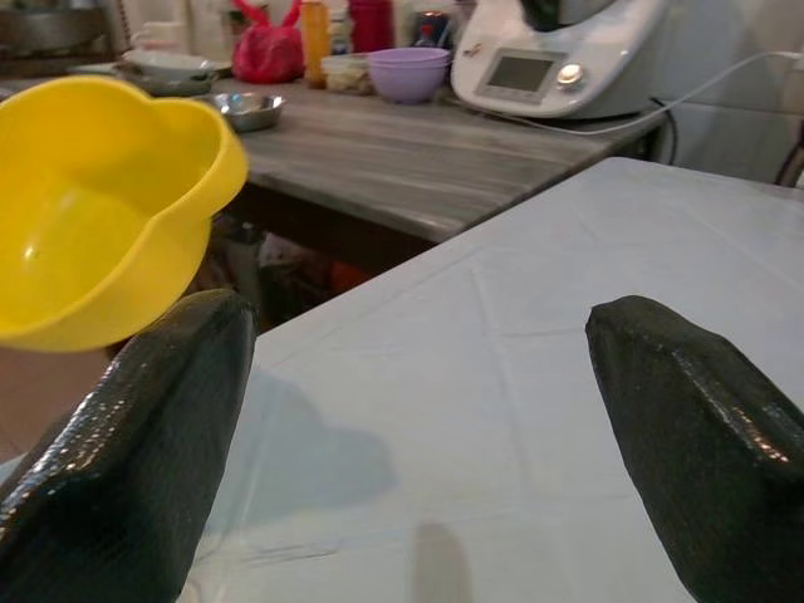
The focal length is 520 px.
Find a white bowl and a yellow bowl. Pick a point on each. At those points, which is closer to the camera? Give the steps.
White bowl: at (166, 65), depth ≈ 95.5 cm
Yellow bowl: at (116, 175), depth ≈ 23.0 cm
Compare the depths: 23.0 < 95.5
Closer: yellow bowl
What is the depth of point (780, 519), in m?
0.057
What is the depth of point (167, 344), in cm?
7.1
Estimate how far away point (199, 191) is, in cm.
17.6
